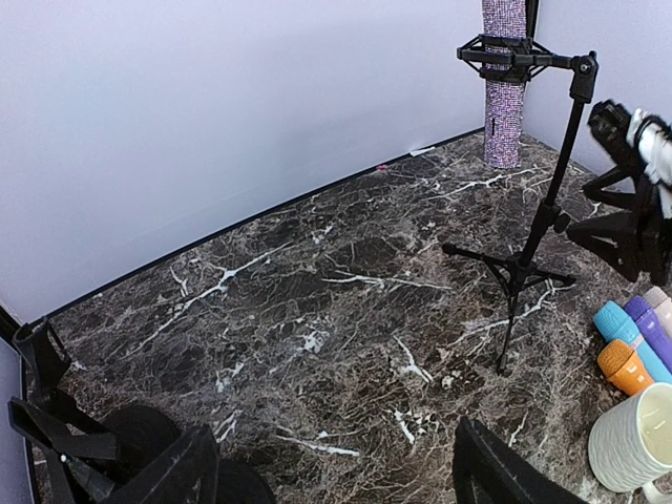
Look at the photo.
Estimate the left/right move needed to align the gripper with the glittery microphone at (505,20). (Unit: centimetres) Use signs: + is right.
Answer:
15.3
20 cm forward along the gripper axis — would that still leave it short of the stand at (528,55)?
Answer:
yes
Please say whether the stand at (528,55) lies to the right of the robot's hand.
Answer:
yes
How far in front of the end effector tip, along its axis, is the glittery microphone at (505,20) in centimetres?
Answer:
24.6
How far should the fingers shift up or down, in the wrist frame, to be in line with the glittery microphone at (505,20) in centimetres? Count up as positive.
Answer:
17.5
